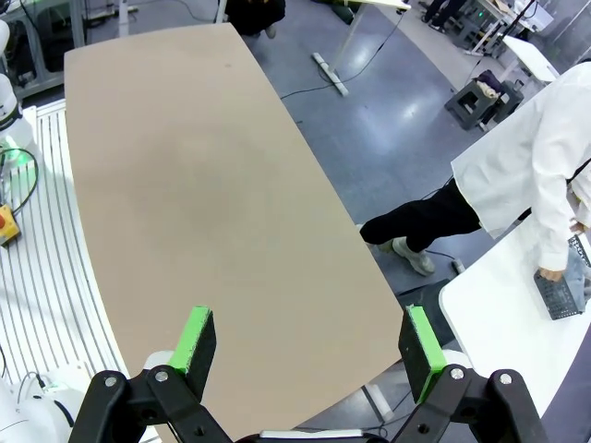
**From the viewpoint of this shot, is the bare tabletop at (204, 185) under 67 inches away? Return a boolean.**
true

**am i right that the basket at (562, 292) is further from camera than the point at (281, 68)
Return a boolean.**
false

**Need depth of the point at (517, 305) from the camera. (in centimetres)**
It's roughly 90.1 centimetres from the lens.

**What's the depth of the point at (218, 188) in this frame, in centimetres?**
Its depth is about 74.6 centimetres.

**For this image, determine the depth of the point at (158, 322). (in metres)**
Depth: 0.585 metres.

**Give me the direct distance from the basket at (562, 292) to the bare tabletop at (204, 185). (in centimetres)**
About 119.2 centimetres.

